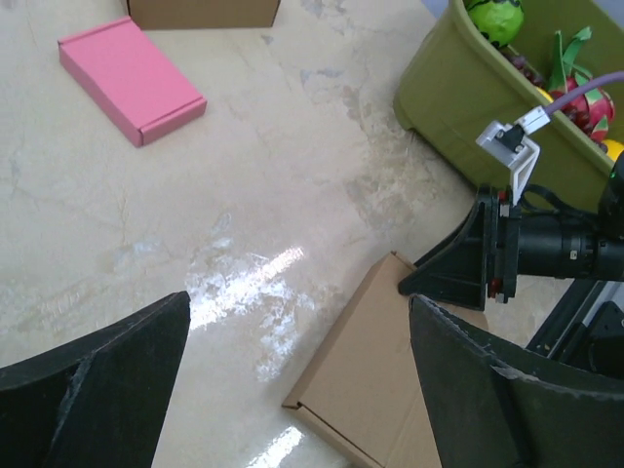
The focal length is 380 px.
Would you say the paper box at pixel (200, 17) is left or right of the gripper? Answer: left
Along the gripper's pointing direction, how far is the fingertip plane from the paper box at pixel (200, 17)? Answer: 42.2 centimeters
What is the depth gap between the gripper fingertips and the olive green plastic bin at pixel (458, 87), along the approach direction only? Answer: 33.4 centimeters
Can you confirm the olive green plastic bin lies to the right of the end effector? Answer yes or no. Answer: yes
